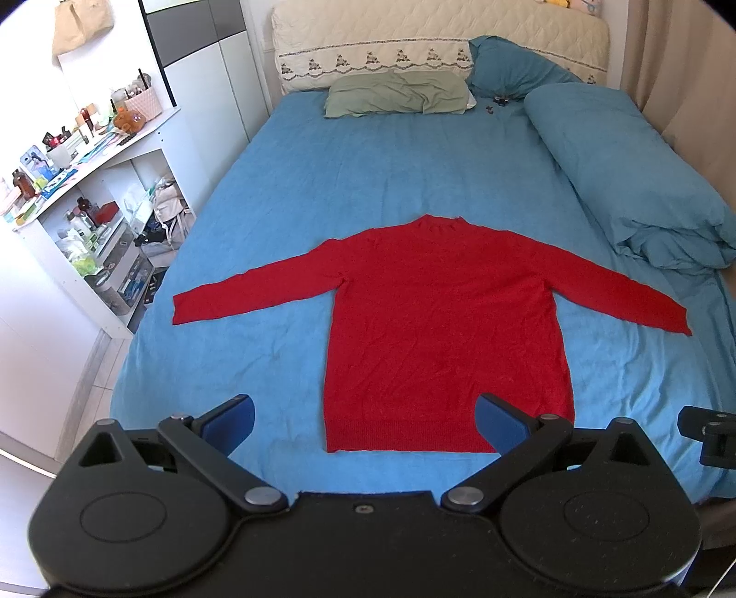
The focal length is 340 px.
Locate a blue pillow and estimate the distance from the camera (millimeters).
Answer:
(510, 69), 1189 millimeters

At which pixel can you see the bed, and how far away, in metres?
(285, 184), 0.989 metres

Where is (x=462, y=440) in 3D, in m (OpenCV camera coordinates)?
(0.154, 0.185, 0.503)

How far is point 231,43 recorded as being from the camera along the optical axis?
1.18 m

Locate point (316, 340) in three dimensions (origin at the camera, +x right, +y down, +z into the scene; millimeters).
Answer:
(-93, 33, 652)

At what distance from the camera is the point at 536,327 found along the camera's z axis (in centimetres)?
60.7

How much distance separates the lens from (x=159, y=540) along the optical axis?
4.3 centimetres

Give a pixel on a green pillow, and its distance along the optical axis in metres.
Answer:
(395,94), 1.229 metres

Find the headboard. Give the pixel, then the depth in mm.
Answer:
[437, 46], 1285 mm

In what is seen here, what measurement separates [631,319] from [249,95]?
1902 mm

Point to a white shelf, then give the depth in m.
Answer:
(92, 184), 0.952 m

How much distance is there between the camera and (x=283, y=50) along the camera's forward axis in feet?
4.46

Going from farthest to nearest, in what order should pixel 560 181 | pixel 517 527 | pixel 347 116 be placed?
pixel 347 116
pixel 560 181
pixel 517 527

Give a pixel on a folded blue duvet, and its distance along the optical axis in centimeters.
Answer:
(621,179), 64.5 centimeters

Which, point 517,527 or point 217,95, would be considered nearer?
point 517,527

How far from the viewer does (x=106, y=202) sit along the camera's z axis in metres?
1.04

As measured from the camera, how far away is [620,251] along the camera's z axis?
2.242 feet

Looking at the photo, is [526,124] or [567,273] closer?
[567,273]

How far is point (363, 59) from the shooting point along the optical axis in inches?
54.30

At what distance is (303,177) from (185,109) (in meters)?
0.59

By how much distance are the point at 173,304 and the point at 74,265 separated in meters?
0.64

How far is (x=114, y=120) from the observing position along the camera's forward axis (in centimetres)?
78.4

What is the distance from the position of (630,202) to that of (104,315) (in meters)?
1.78
